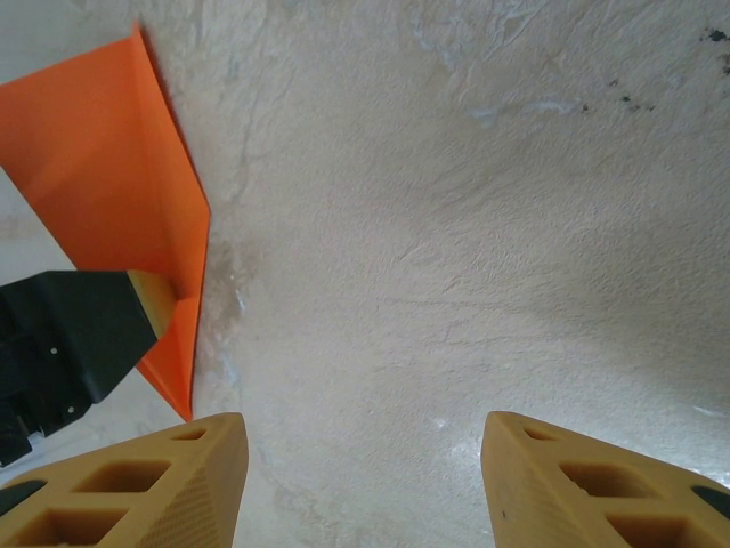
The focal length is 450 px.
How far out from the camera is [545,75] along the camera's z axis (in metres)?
0.103

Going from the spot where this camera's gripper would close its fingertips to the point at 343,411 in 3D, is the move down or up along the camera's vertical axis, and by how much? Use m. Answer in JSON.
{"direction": "down", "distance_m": 0.021}

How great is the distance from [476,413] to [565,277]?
0.166 ft

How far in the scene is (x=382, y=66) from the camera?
0.131 metres

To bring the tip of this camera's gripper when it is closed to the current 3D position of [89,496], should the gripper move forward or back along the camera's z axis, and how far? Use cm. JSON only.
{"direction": "back", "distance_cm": 3.3}

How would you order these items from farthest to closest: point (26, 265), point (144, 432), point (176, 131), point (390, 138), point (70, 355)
point (26, 265) > point (144, 432) > point (176, 131) > point (70, 355) > point (390, 138)

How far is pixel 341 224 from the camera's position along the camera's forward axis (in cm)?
15.5

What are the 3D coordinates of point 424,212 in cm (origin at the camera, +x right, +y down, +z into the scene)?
(1.8, -1.7, 13.2)

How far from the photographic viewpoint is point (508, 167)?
0.113 meters

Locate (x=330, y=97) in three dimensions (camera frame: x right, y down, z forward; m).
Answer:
(-0.010, -0.057, 0.146)

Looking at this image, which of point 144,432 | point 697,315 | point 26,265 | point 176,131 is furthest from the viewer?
point 26,265

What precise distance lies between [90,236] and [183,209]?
2.17 inches

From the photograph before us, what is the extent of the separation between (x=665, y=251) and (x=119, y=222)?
239 millimetres

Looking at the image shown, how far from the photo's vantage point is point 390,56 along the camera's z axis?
0.129 meters

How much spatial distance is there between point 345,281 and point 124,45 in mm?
172

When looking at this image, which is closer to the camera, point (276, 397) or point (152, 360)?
point (276, 397)

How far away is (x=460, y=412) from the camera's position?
0.454ft

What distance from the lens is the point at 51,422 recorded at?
0.578 ft

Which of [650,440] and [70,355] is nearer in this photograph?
[650,440]

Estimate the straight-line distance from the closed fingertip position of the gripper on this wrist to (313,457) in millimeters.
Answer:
113

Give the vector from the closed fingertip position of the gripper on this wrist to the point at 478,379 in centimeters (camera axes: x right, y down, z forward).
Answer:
(3.3, -0.2, 3.8)

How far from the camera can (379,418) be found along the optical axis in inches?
6.41

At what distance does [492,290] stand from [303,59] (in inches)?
3.86

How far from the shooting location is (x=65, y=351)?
18.4 centimetres

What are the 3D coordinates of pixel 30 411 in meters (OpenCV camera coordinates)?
(-0.127, 0.054, 0.170)

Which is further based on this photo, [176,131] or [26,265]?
[26,265]

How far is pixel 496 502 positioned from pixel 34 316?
0.603 ft
